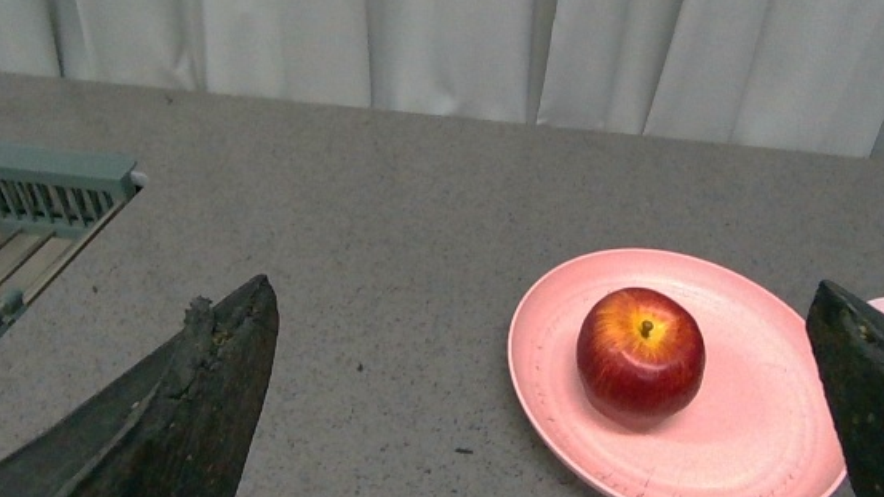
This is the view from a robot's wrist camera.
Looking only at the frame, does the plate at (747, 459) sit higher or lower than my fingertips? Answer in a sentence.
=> In the frame, the plate at (747, 459) appears lower than the fingertips.
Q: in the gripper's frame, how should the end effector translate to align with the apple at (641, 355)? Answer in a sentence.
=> In the wrist camera view, aligning the jaws with the apple at (641, 355) takes a move of 8.7 centimetres right and 21.1 centimetres down.
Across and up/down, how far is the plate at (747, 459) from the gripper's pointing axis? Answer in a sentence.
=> In the gripper's own frame, pointing the fingers straight at the plate at (747, 459) calls for a shift of 15.7 centimetres right and 27.9 centimetres down.
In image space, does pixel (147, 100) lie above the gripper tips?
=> Yes.
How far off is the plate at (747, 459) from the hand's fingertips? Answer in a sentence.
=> From the fingertips, the distance to the plate at (747, 459) comes to 36.5 centimetres.
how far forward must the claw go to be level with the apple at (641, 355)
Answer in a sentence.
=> Only counting the approach direction, the apple at (641, 355) is forward of the fingertip plane by 19.7 centimetres.
